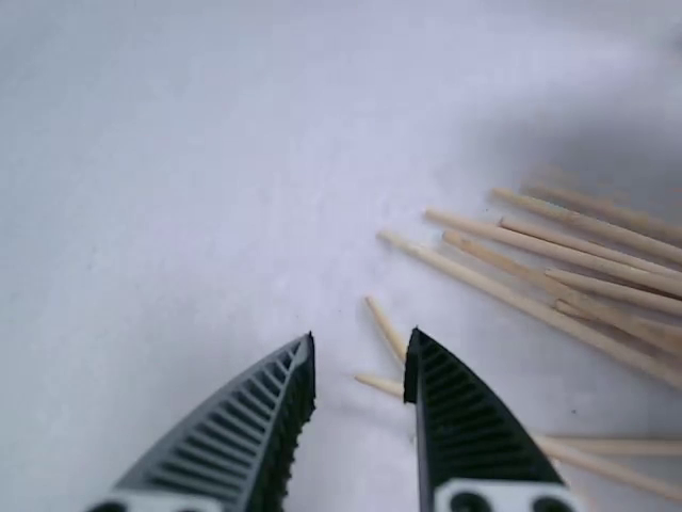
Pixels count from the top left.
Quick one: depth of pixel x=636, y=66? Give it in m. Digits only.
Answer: 0.212
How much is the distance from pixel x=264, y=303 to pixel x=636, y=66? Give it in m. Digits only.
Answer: 0.191
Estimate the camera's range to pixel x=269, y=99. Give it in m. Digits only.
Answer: 0.250
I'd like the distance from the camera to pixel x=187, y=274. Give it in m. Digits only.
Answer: 0.213
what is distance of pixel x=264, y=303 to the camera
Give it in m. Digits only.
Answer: 0.198
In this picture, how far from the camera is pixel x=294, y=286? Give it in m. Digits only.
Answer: 0.199
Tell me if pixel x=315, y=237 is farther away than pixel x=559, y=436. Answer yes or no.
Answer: Yes.
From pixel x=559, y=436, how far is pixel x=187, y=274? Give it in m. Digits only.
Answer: 0.156
